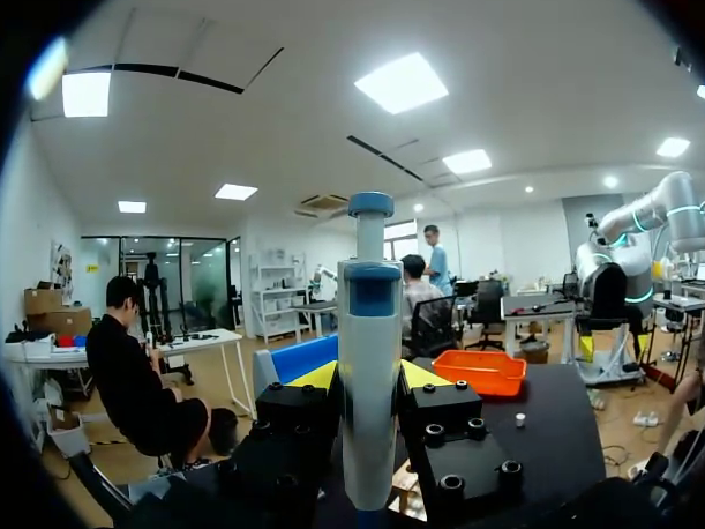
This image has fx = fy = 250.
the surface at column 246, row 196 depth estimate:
373.5 cm
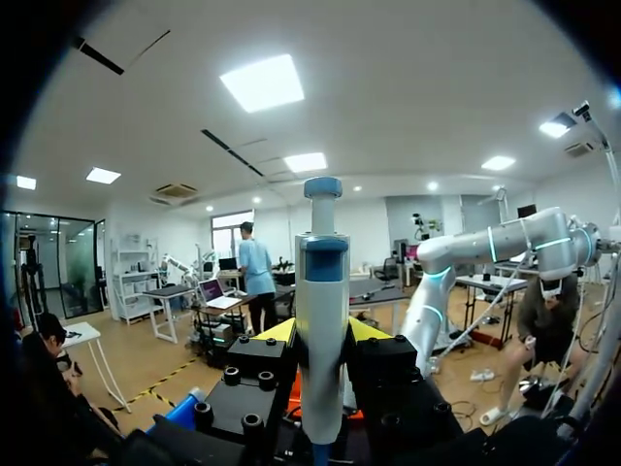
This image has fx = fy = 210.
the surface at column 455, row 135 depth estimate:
208.6 cm
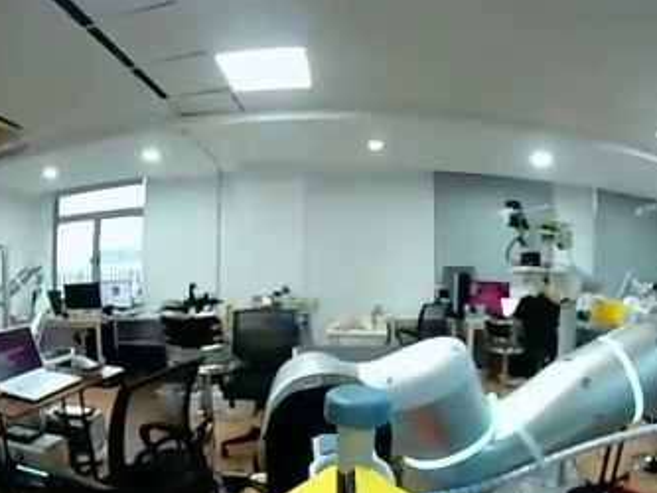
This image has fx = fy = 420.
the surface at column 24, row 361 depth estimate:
151.6 cm
